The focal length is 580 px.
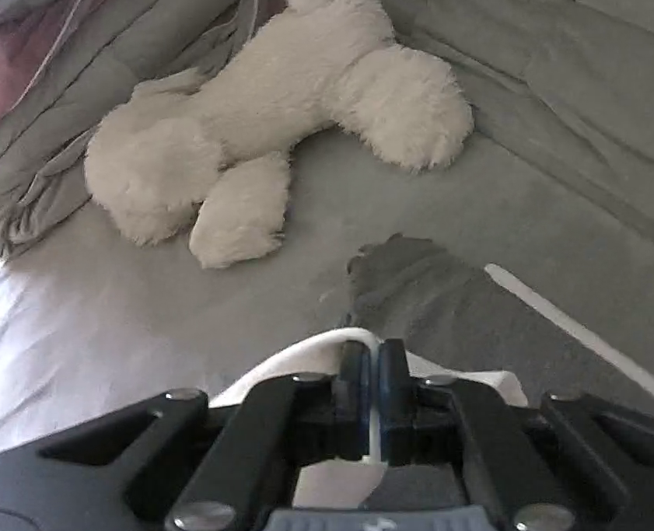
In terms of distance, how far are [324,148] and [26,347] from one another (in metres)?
0.316

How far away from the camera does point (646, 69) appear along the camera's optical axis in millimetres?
283

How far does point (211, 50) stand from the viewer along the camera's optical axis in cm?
54.9

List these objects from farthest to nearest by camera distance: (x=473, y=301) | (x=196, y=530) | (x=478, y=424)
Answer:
1. (x=473, y=301)
2. (x=478, y=424)
3. (x=196, y=530)

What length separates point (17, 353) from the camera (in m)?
0.467

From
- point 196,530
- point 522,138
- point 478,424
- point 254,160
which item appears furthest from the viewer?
point 254,160

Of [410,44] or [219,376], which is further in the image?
[410,44]

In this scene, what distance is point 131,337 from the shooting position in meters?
0.413

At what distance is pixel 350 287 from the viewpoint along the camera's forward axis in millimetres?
331

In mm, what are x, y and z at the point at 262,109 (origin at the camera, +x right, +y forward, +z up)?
(-48, 410, 113)

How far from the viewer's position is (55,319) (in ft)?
1.543

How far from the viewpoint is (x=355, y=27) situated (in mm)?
388

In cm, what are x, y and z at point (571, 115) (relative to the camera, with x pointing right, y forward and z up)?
(14.7, 31.8, 8.9)

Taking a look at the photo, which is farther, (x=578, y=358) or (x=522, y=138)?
(x=522, y=138)

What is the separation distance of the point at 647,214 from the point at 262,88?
0.910 ft

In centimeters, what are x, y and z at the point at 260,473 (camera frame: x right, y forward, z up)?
(-0.9, 7.0, -2.6)

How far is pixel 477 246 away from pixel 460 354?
0.245 feet

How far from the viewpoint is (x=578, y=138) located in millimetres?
314

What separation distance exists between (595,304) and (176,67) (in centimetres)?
46.3

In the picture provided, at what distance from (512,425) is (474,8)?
1.278 ft

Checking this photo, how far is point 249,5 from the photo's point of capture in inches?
21.51

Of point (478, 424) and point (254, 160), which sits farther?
point (254, 160)

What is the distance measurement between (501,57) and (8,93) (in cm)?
45.0
